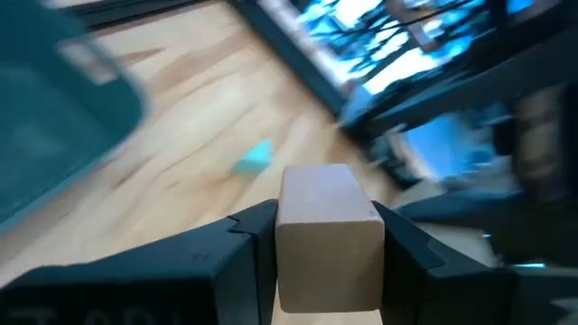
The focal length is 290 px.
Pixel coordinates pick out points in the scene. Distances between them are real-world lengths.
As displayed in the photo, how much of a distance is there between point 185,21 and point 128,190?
0.283 meters

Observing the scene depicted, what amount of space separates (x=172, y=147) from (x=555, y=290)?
1.094 ft

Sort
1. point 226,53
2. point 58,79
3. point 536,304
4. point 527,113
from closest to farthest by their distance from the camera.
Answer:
point 536,304
point 527,113
point 58,79
point 226,53

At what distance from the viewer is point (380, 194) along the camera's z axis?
0.554 m

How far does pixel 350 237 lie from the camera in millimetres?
77

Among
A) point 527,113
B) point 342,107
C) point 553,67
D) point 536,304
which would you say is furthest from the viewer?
point 342,107

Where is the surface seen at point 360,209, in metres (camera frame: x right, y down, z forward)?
(0.019, 0.012, 0.082)

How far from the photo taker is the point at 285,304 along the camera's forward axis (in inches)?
3.29

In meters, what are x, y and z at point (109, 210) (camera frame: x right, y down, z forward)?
(-0.160, 0.040, 0.256)

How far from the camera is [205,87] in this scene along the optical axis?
0.395m

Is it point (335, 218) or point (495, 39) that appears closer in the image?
point (335, 218)

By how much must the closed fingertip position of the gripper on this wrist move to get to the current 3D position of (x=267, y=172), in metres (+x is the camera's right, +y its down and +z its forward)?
(-0.043, -0.009, 0.288)

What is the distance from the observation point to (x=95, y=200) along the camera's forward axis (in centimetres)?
25.2

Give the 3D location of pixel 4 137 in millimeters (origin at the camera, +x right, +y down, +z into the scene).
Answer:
(-228, -22, 230)

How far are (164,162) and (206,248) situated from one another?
0.917ft

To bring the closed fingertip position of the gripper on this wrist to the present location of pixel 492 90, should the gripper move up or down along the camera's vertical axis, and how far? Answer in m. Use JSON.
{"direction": "up", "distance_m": 0.050}

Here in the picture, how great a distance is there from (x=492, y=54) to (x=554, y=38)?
2.6 cm

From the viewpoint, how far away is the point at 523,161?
0.473 ft

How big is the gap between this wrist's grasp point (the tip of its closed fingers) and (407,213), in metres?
0.055

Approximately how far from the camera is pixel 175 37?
401mm

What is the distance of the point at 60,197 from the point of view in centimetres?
23.7

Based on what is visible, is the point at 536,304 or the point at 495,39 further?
the point at 495,39

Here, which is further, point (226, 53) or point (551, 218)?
point (226, 53)

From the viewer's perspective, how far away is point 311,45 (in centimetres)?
64.0

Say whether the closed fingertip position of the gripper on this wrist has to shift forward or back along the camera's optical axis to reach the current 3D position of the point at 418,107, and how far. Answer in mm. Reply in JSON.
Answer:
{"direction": "forward", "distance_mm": 19}

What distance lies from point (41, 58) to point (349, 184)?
0.944 ft

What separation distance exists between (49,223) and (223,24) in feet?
1.268
